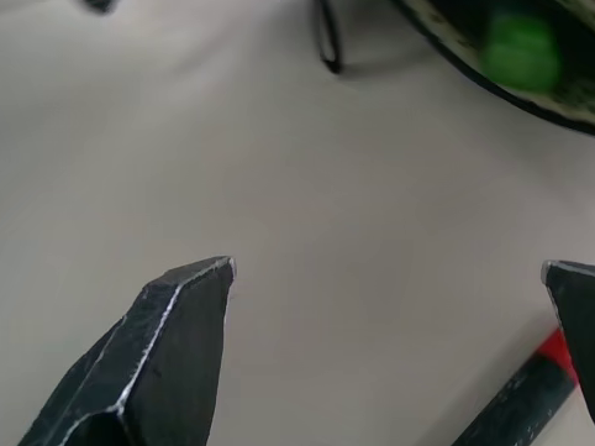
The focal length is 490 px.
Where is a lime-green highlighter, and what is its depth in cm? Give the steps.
Pixel: (521, 47)
Opposite edges: (486, 45), (561, 61)
Size in the image = sqrt((561 - 486)**2 + (61 - 45)**2) = 77 px
Real size ~ 3.1 cm
Depth = focal length * real size / size in the image = 490 * 3.1 / 77 = 19.7 cm
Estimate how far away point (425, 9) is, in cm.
21.6
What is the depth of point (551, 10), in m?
0.191
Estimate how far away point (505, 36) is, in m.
0.202
